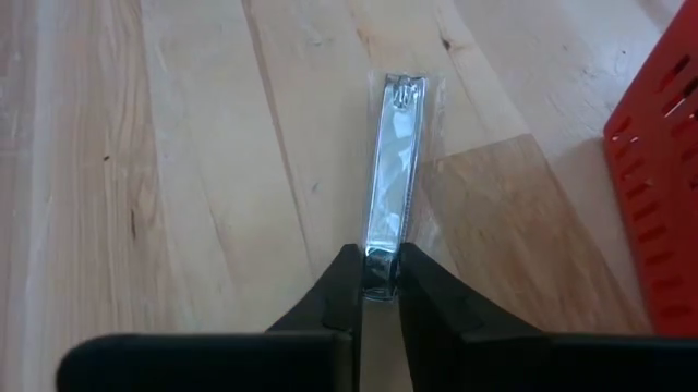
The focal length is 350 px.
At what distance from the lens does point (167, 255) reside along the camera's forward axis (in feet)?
0.34

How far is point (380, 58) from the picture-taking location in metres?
0.13

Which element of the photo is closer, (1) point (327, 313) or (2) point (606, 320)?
(1) point (327, 313)

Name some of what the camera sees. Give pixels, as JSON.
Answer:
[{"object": "clear wrapper", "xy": [394, 163]}]

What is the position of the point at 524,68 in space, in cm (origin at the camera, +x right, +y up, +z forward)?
(6.2, 4.7, 12.5)

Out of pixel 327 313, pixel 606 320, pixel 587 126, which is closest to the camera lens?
pixel 327 313

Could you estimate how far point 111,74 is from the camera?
0.13 m

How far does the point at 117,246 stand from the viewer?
0.10 m

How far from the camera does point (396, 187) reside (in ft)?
0.32

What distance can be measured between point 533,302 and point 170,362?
9.4 cm

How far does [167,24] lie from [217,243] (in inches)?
3.55

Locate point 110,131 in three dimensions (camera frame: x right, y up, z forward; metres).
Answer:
(-0.081, 0.023, 0.118)

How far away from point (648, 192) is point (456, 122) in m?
0.06

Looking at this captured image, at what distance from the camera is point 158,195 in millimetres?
109

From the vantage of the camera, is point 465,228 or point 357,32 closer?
point 465,228

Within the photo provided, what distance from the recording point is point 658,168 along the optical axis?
0.311 ft

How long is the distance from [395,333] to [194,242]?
63mm

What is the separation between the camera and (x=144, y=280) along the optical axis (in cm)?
10.0
